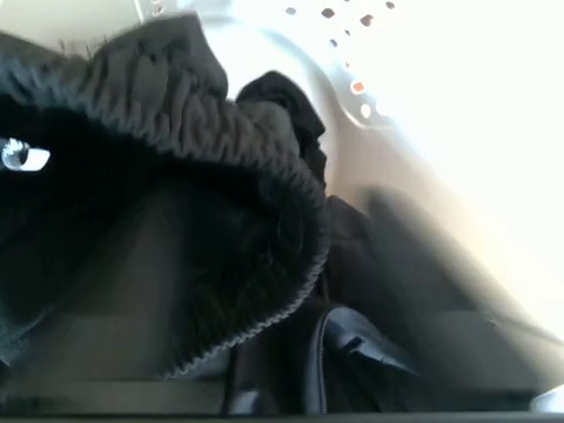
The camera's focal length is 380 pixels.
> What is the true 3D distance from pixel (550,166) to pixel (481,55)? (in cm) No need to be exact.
11 centimeters
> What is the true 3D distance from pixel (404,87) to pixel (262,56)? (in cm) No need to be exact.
16 centimeters
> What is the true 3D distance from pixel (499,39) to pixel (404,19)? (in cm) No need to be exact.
9 centimeters
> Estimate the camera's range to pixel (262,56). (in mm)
453 millimeters
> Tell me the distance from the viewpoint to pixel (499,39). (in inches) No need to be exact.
13 inches
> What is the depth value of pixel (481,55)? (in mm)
355 millimeters
